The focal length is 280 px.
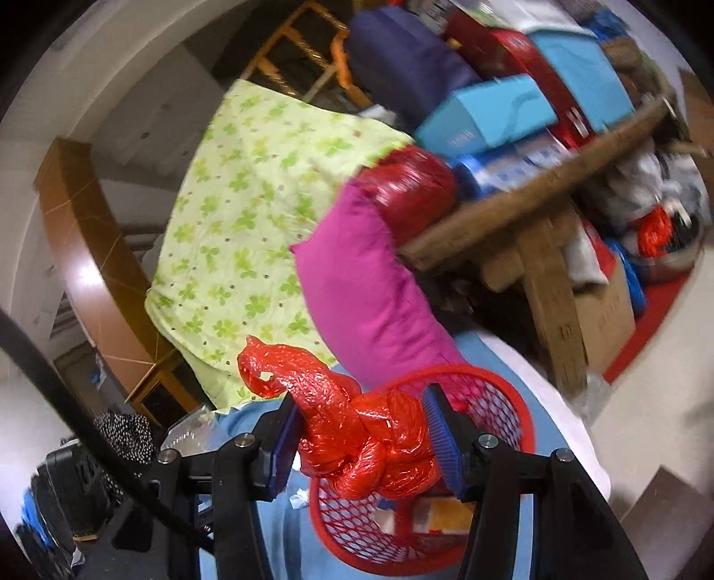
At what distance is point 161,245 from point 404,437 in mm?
4913

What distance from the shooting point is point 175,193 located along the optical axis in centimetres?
284.0

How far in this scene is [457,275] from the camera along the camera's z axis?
3.432 ft

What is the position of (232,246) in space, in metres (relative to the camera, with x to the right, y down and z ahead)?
(-0.590, -0.309, 1.130)

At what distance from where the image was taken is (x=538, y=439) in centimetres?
27.4

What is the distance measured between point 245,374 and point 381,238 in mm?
246

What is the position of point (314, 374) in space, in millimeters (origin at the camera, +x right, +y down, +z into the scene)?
(-20, 26, 115)

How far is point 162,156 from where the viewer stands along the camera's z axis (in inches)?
85.43

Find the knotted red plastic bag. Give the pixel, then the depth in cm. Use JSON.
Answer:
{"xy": [371, 446], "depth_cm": 10.2}

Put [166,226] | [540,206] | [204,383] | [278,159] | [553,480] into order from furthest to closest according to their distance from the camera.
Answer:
[166,226], [204,383], [278,159], [540,206], [553,480]

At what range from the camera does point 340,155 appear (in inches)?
23.61

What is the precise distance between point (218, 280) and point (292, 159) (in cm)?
70.6

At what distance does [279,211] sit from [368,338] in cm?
68.6

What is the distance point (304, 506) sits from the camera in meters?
0.403

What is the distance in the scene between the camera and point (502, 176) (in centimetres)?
38.8

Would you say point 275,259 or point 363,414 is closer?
point 363,414

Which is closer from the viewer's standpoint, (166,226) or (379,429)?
(379,429)

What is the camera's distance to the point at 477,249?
0.419 metres
